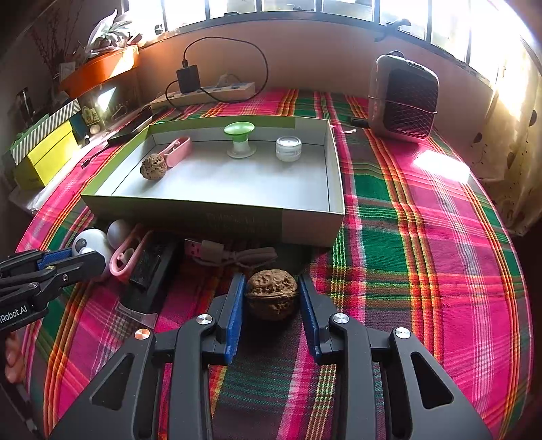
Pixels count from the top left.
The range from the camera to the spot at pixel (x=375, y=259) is 13.7 cm.
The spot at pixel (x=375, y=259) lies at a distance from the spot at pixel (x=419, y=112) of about 24.8 cm.
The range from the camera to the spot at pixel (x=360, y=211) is 16.7 cm.
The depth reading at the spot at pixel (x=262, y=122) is 22.0 cm.
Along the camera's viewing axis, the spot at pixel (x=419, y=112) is 21.0 cm out.
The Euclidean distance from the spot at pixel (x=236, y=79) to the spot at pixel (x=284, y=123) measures 34.6 cm.
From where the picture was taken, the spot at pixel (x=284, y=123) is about 21.7 cm away.
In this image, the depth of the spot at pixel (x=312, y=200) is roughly 17.4 cm.
